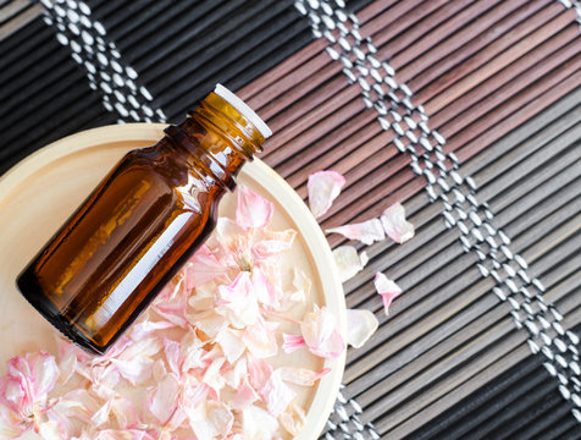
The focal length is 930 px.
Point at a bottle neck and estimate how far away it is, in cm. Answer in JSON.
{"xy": [217, 139], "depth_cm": 18.0}
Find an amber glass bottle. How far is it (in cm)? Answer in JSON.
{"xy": [142, 224], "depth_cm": 18.4}
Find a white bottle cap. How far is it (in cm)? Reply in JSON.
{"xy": [243, 110], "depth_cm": 17.6}
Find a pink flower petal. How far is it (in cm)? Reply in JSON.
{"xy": [361, 231], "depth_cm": 22.2}
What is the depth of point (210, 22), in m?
0.222
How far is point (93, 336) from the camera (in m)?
0.186
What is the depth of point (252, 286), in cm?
19.4
